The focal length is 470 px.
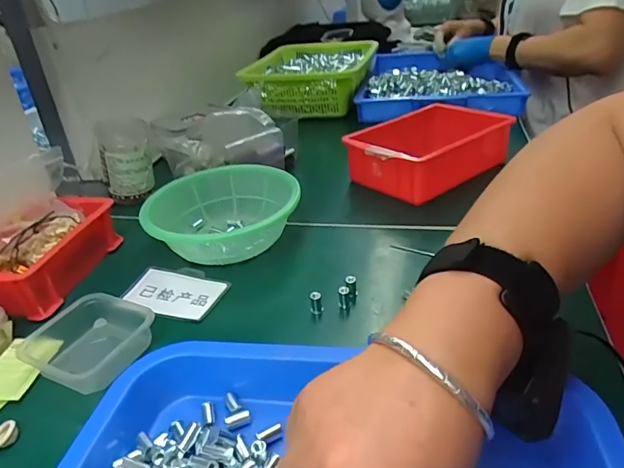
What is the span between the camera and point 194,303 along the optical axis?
0.426 metres

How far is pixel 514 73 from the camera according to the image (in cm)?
91.2

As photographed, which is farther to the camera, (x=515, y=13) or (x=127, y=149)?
(x=515, y=13)

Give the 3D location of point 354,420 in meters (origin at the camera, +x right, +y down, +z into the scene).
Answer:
(0.018, 0.078, 0.195)

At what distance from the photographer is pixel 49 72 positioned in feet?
1.807

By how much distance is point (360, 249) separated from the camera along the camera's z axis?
0.487 meters

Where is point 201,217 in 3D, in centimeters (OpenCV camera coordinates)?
(-13.2, -1.9, 55.9)

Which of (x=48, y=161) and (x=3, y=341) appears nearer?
(x=3, y=341)

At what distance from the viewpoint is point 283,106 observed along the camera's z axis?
89.1 cm

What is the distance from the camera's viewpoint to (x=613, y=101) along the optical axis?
29.2 cm

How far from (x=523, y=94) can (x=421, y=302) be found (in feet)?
2.213

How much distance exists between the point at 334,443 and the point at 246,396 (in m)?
0.149

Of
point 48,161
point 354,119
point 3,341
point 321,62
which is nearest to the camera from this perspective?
point 3,341

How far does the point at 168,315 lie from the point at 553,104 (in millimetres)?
877

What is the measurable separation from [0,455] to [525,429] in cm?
32.6

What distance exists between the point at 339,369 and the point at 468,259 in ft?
0.272

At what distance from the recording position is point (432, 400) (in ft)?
0.638

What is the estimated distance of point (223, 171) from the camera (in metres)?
0.566

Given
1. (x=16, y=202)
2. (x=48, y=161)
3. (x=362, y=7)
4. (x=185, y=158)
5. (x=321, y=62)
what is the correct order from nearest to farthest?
(x=16, y=202) → (x=48, y=161) → (x=185, y=158) → (x=321, y=62) → (x=362, y=7)

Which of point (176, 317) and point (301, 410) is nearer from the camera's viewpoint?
point (301, 410)

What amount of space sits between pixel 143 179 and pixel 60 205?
0.413 ft

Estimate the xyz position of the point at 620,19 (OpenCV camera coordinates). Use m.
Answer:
(0.519, -0.361, 0.784)

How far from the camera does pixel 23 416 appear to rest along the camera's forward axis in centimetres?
32.9
